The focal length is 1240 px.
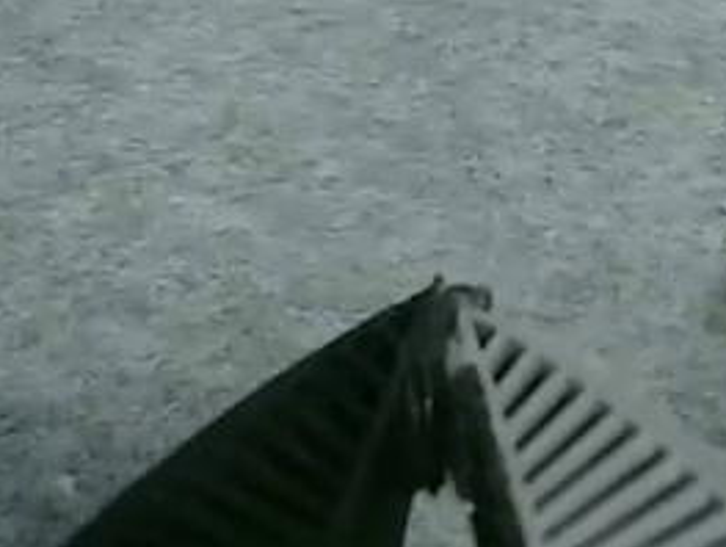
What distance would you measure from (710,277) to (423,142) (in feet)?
0.285

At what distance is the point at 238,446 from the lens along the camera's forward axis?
11.0 cm

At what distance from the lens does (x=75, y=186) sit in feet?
1.059

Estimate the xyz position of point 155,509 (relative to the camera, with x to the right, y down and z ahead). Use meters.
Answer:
(-0.016, 0.018, 0.103)

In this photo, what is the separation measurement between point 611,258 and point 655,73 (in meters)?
0.086

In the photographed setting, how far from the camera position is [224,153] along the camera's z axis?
13.10 inches

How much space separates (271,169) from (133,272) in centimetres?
4.8

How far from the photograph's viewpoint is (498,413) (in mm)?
112

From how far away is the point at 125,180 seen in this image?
325 mm

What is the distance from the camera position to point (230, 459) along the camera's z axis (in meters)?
0.108

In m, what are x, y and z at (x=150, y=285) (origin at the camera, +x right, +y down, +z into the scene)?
(-0.049, 0.002, 0.297)

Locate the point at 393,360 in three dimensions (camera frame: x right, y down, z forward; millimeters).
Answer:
(3, 8, 122)

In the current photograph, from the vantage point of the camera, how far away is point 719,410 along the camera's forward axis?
0.265 meters

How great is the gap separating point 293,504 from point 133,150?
0.799 ft

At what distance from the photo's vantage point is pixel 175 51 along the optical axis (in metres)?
0.370

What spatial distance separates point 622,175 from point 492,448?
0.228 m

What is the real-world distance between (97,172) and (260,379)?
0.085 m

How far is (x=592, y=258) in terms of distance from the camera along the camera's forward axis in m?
0.300
